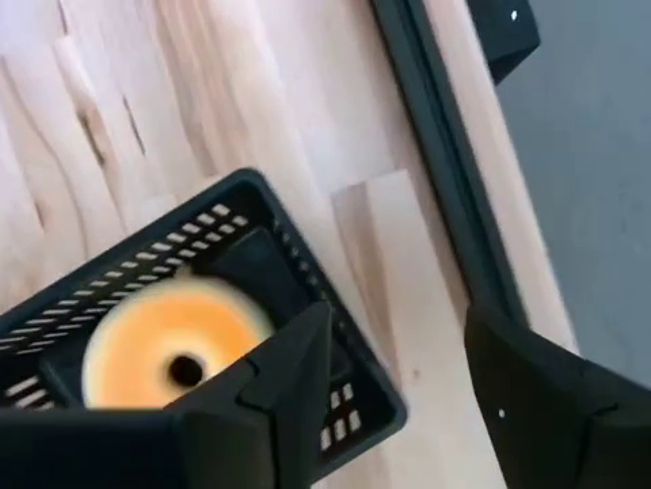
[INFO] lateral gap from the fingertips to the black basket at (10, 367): Left 16.4cm
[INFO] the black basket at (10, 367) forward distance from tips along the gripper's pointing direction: 6.5cm
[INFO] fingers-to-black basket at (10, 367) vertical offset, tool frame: Down 6.1cm
